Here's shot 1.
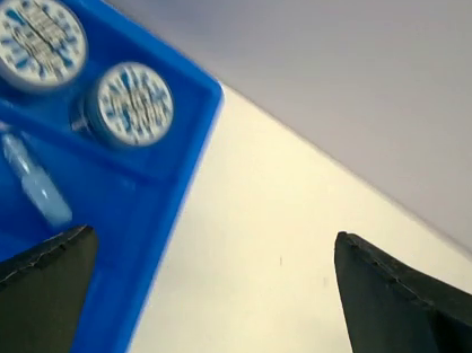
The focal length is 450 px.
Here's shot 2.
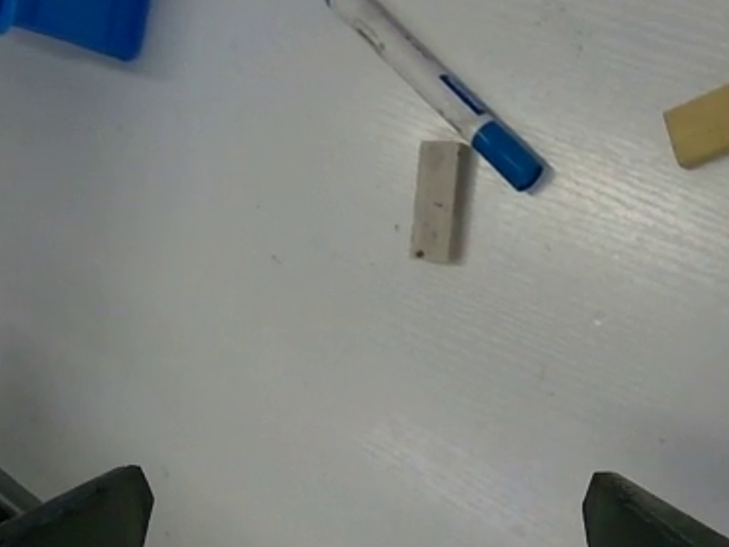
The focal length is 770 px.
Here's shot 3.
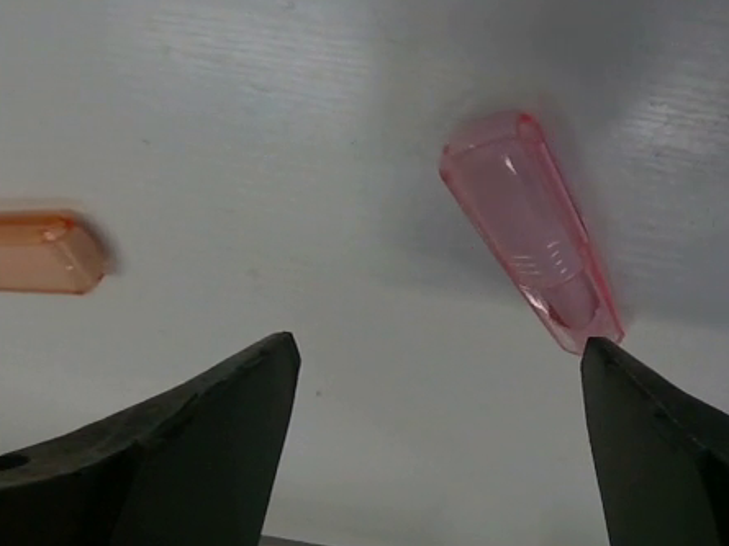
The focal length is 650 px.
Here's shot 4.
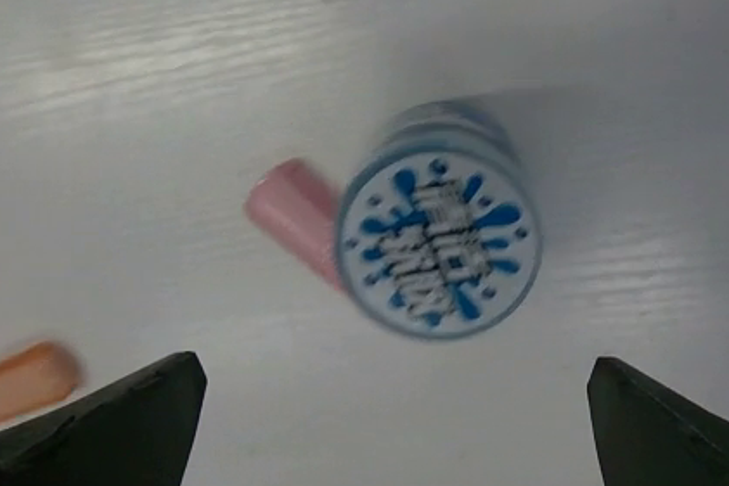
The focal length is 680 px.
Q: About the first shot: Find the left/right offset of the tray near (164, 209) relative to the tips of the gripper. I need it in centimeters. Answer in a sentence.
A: That's 4.6 centimeters left.
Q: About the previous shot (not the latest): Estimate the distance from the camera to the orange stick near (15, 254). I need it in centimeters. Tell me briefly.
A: About 19.3 centimeters from the camera.
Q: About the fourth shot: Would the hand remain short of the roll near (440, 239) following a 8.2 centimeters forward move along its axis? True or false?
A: false
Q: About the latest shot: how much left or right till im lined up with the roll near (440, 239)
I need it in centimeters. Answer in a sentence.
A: My estimate is 1.2 centimeters right.
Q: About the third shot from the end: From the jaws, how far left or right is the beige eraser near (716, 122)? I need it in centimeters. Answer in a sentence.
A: That's 12.6 centimeters right.
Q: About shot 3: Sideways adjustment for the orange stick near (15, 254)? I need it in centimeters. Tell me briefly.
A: Just about 13.0 centimeters left.
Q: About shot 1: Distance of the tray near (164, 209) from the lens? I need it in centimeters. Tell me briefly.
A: 34.6 centimeters from the camera.
